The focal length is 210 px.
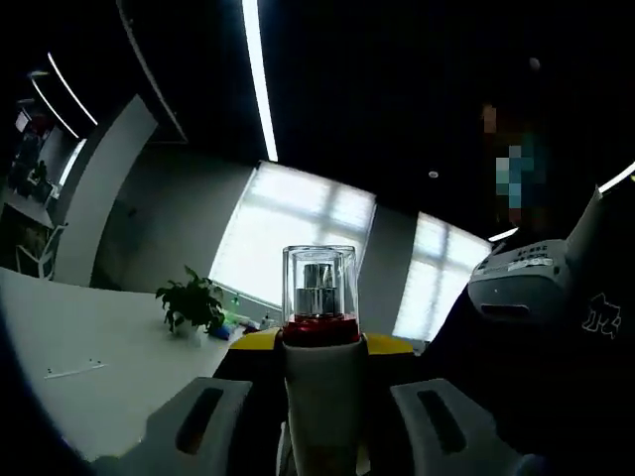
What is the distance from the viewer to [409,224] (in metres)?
2.76

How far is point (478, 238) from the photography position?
2.83m

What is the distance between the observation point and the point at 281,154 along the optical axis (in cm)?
283.8

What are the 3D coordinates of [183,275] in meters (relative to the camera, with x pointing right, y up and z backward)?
(-1.820, -0.490, -2.297)

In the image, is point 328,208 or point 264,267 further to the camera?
point 328,208

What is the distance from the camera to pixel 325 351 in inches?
3.23

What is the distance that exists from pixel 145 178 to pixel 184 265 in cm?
180.6

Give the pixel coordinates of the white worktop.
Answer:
[88, 387]

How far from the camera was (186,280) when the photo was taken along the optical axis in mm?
2290

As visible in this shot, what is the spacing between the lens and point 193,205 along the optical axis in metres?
2.54

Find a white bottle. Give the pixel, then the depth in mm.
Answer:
[323, 387], 78 mm

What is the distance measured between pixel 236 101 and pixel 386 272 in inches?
113.65

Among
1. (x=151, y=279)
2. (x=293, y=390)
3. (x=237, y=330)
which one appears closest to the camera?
(x=293, y=390)

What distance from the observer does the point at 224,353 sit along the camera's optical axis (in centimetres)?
88.6

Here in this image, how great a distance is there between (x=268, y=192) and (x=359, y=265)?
60.56 inches

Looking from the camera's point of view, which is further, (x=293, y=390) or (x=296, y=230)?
(x=296, y=230)

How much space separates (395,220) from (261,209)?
71.46 inches

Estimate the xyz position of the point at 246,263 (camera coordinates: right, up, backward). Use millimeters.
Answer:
(-934, -316, -2491)

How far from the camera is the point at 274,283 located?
2467mm
